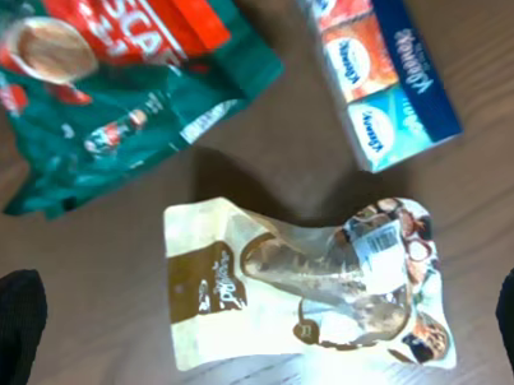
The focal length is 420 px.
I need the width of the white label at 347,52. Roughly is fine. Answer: 25 millimetres
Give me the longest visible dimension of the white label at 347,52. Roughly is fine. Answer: 35 millimetres
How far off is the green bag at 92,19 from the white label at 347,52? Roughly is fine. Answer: 184 millimetres
